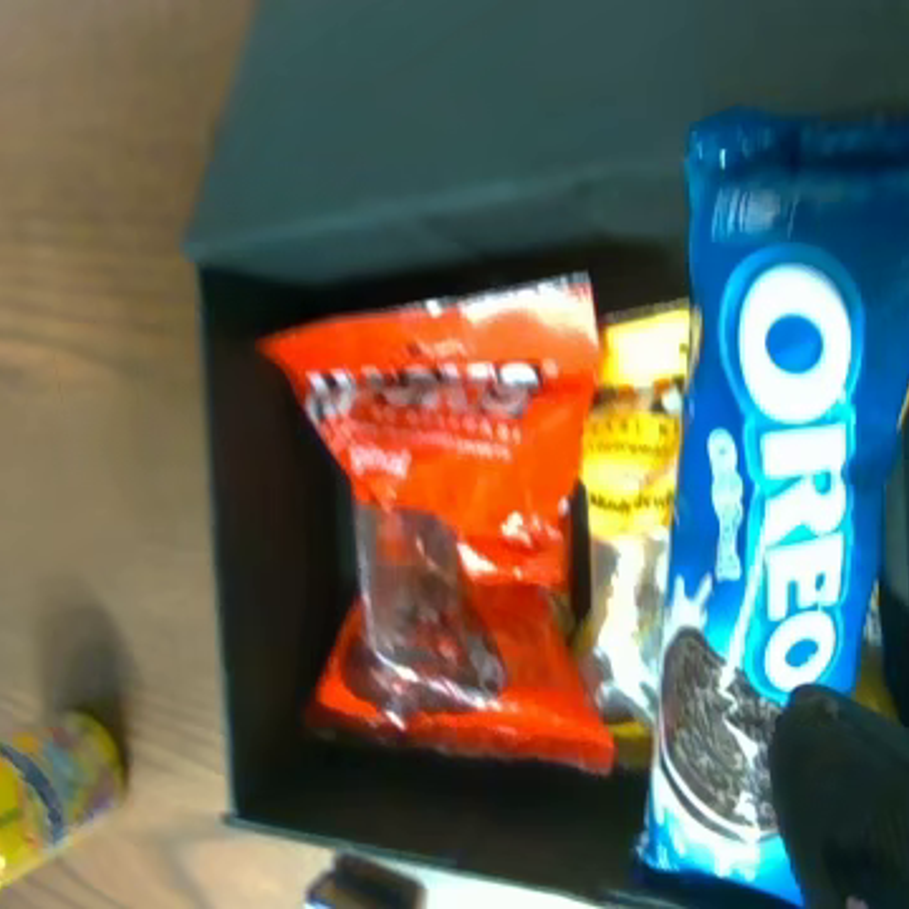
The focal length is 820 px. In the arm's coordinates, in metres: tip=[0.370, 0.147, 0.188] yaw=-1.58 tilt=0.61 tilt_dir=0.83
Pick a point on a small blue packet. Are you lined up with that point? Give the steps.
Small blue packet: at (834, 203)
Where the gripper would land, going straight down: (620, 559)
Error right in the image ≈ 0.049 m
Error up in the image ≈ 0.083 m
Image right, in the arm's axes = (cos(yaw), sin(yaw)) = (cos(-1.58), sin(-1.58)) = (-0.009, -1.000)
Image up, in the arm's axes = (-sin(yaw), cos(yaw)) = (1.000, -0.009)
Move = error right · image right + error up · image up = 0.049 · (-0.009, -1.000) + 0.083 · (1.000, -0.009) = (0.083, -0.050) m
New position = tip + move = (0.370, 0.147) + (0.083, -0.050) = (0.453, 0.097) m
Length of the move = √(0.083² + (-0.050)²) = 0.097 m
Lined up (within 0.02 m)? 0.097 ≥ 0.02, so no
